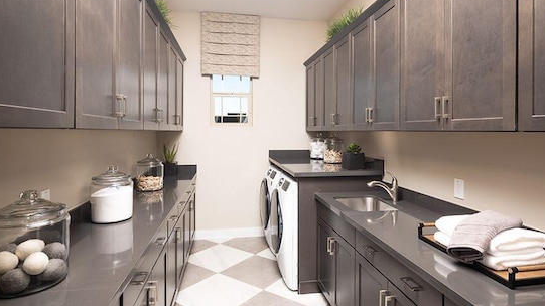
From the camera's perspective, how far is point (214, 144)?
4386 millimetres

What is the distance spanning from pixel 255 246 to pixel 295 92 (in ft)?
6.83

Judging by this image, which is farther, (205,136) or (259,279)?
(205,136)

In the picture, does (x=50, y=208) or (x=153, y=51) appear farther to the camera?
(x=153, y=51)

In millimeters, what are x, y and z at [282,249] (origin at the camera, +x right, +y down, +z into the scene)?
(95, 889, 3073)

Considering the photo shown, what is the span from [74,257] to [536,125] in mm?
1798

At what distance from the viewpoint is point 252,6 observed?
4063 mm

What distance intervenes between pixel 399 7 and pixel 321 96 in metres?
1.75

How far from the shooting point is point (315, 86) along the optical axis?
13.0ft

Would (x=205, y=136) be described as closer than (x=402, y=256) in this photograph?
No

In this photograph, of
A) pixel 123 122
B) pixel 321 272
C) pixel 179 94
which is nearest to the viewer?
pixel 123 122

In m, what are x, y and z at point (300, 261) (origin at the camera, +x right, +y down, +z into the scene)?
(0.24, 0.93, 2.84)

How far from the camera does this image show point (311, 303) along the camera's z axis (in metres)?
2.70

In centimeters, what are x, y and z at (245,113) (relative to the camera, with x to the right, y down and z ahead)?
(-36, -53, 447)

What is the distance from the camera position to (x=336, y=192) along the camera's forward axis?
2.79 metres

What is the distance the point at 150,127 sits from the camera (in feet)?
8.15

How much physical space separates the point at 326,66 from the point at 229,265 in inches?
91.6

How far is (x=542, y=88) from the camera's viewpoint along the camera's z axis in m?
1.07

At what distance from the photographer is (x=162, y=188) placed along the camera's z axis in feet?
9.89

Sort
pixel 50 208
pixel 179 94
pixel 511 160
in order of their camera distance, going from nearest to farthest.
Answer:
1. pixel 50 208
2. pixel 511 160
3. pixel 179 94

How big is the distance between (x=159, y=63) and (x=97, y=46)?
1.37m

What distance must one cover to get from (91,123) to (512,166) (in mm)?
1898

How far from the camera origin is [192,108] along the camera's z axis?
433cm
